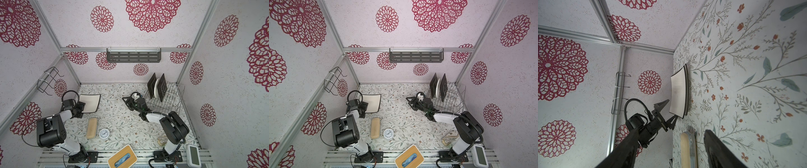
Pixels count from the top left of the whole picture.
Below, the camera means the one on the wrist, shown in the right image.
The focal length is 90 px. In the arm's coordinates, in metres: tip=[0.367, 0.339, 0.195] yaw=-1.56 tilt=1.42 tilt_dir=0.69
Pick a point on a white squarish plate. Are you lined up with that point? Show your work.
White squarish plate: at (678, 90)
Where the gripper would land if it went straight down: (788, 131)
Offset right in the picture ≈ -0.349 m
Offset up in the picture ≈ 0.172 m
Picture right, in the arm's axes = (cos(yaw), sin(yaw)) = (cos(-1.56), sin(-1.56)) = (0.011, -1.000)
Picture up, in the arm's axes = (-sin(yaw), cos(yaw)) = (1.000, 0.011)
Move = offset right × picture right + offset up × picture up = -0.349 × (0.011, -1.000) + 0.172 × (1.000, 0.011) = (0.168, 0.351) m
New position = tip + move = (0.367, 0.339) + (0.168, 0.351) = (0.535, 0.690) m
Length of the move = √(0.168² + 0.351²) = 0.389 m
Lined up (within 0.02 m)? 0.389 ≥ 0.02, so no
